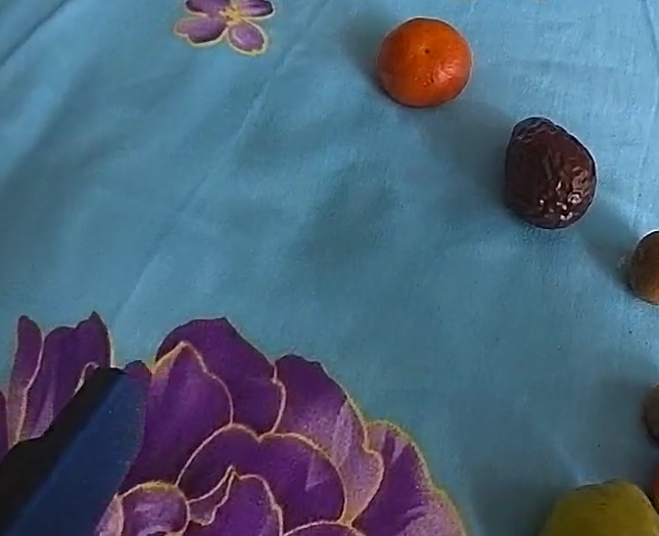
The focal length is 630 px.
What is the depth value of pixel (210, 173), in centimeters? Answer in JSON. -> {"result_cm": 20.6}
Work out how far pixel (473, 63) is from pixel (358, 139). Give it in centimeters. Answer in JSON. -> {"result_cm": 6.9}
Which of the two, pixel (658, 393) or pixel (473, 63), is further from the camera? Answer in JSON. -> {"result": "pixel (473, 63)"}
Can you tell how far pixel (515, 323) is from the camera, in centimeters? Answer in JSON. -> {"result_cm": 19.7}
Tell me if pixel (214, 181) is beyond 30 cm from the camera. Answer in JSON. -> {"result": false}
